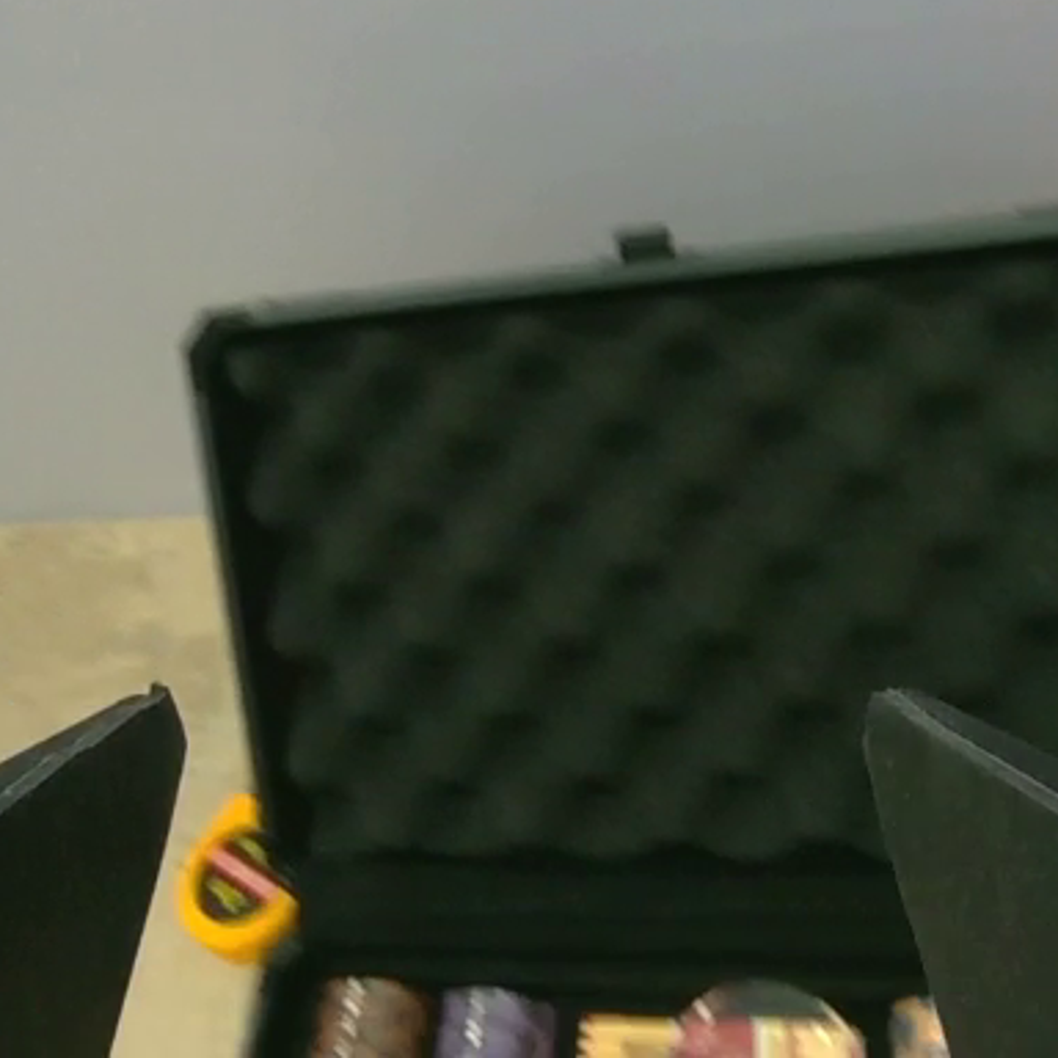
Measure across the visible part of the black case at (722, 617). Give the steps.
True size ≈ 23.4 cm
Opposite edges: (703, 254), (742, 975)
Apparent size = √((742 - 703)² + (975 - 254)²) = 722 px
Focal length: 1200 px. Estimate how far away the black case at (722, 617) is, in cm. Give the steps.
Distance from the camera = focal length · true size / apparent size = 1200 · 23.4 / 722 = 38.9 cm
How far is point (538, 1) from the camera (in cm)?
40.5
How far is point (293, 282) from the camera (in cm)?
51.4
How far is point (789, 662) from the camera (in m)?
0.388
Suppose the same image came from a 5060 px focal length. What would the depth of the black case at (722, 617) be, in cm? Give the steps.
Distance from the camera = focal length · true size / apparent size = 5060 · 23.4 / 722 = 164.0 cm
